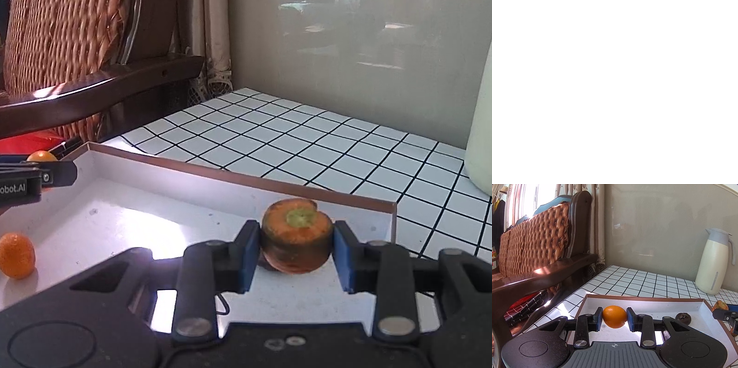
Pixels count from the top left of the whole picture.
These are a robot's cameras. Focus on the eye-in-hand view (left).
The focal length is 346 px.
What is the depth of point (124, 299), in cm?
6.2
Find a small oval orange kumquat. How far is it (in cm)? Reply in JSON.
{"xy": [16, 255], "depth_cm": 20.1}
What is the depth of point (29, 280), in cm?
21.0
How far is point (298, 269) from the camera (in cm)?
12.9
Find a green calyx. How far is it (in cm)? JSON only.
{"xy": [301, 217], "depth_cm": 13.3}
